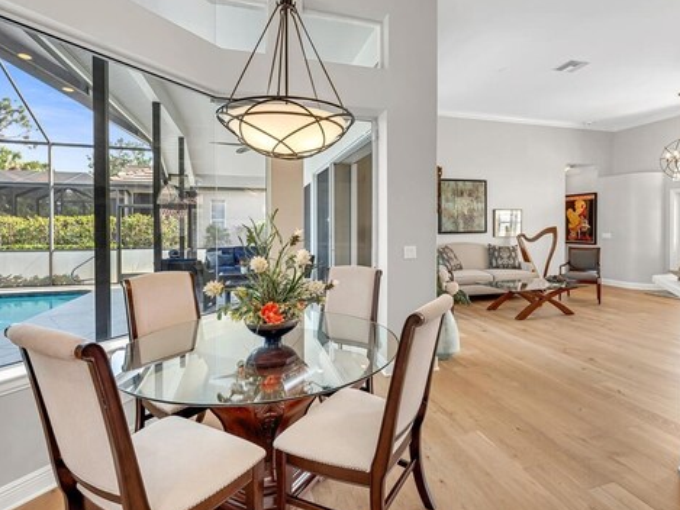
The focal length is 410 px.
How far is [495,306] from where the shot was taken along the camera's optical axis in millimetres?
6311

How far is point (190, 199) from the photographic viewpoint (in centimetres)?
341

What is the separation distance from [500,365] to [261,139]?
3098 mm

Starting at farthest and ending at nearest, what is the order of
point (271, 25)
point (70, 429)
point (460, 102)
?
1. point (460, 102)
2. point (271, 25)
3. point (70, 429)

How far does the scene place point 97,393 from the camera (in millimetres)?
1167

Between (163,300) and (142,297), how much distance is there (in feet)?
0.45

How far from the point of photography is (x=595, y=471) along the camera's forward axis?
221cm

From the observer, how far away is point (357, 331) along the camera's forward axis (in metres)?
2.49

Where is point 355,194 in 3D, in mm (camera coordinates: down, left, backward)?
(-613, -170, -4131)

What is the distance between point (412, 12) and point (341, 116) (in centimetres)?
222

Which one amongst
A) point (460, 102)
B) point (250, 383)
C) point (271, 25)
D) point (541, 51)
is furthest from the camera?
point (460, 102)

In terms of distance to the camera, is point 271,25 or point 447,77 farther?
point 447,77

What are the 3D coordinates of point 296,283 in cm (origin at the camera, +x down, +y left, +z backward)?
(13, 21, -203)

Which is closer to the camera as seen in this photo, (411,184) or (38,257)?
(38,257)

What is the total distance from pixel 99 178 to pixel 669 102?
832 cm

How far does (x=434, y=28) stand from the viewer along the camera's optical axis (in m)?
3.50

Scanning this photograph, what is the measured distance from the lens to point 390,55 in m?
3.42

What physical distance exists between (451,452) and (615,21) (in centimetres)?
439

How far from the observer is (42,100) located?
2.51 metres

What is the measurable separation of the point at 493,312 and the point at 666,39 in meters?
3.98

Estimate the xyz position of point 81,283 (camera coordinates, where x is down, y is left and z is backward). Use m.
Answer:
(0.17, 1.65, -2.76)

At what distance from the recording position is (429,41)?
11.5ft

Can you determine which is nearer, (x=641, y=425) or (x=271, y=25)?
(x=641, y=425)
